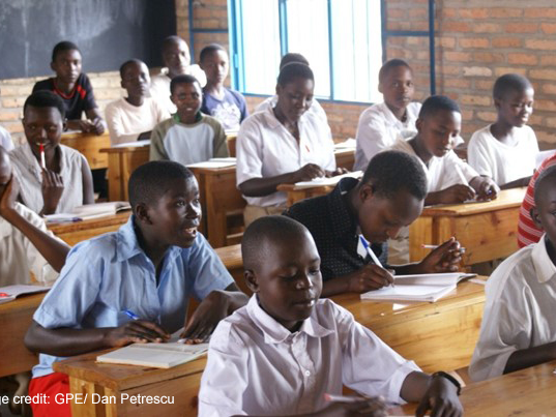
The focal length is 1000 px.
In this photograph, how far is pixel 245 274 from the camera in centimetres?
211

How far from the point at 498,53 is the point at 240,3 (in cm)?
338

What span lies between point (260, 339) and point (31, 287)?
122cm

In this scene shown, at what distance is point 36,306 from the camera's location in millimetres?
2919

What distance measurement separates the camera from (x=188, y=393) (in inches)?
88.9

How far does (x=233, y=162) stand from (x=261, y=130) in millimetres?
509

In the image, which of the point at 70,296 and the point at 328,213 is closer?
the point at 70,296

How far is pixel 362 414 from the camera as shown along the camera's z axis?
5.79ft

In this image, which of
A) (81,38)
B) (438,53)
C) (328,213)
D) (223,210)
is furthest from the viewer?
(81,38)

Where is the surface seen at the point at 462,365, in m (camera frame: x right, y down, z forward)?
(0.55, 0.47, 2.95)

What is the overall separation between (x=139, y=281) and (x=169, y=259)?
11cm

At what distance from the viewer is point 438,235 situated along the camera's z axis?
13.6 feet

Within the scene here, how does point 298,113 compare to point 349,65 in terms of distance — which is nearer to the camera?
point 298,113

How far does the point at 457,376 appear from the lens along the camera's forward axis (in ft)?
10.8

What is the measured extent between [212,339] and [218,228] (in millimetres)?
3493

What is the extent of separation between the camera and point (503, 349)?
90.9 inches

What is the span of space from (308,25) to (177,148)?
3227 mm

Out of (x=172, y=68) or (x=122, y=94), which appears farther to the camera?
(x=122, y=94)

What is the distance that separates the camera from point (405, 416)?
193 cm

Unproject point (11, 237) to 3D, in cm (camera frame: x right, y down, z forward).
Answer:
(-89, 10, 331)

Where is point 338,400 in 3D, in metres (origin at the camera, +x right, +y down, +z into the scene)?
(0.11, 0.34, 1.78)

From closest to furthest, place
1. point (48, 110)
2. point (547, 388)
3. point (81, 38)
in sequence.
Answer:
1. point (547, 388)
2. point (48, 110)
3. point (81, 38)

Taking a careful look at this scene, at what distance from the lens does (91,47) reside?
940 cm
